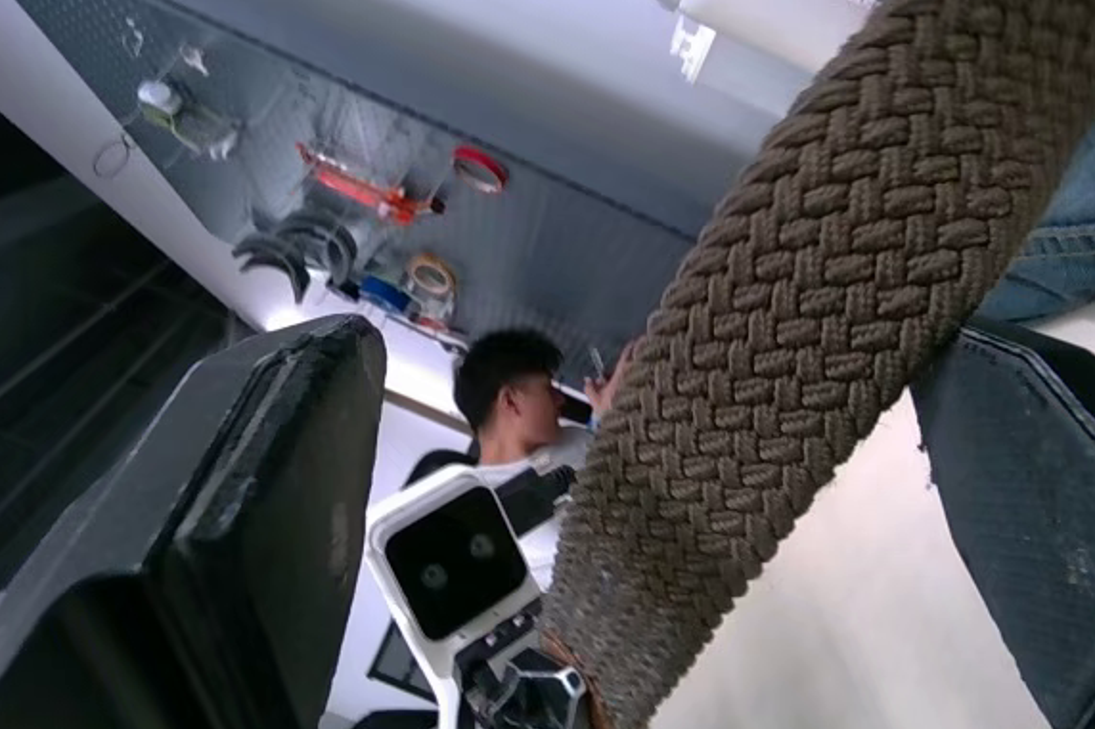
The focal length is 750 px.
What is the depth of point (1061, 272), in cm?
28.4
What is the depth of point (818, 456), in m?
0.09
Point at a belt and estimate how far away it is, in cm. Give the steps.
Location: (831, 280)
Opposite edges: (745, 173), (950, 336)
Apparent size = sqrt((950 - 745)**2 + (336 - 173)**2) = 262 px
True size ~ 2.9 cm
Depth = focal length * true size / apparent size = 750 * 2.9 / 262 = 8.3 cm
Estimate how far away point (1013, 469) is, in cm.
7.4
